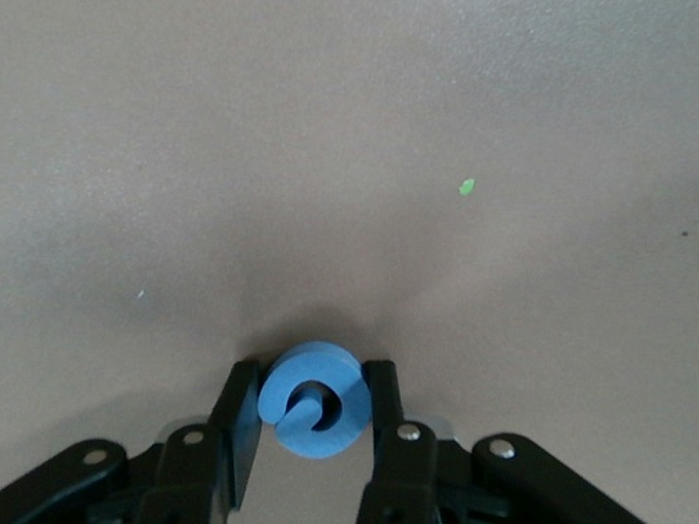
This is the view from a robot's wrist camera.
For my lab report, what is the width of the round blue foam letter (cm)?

Around 3 centimetres

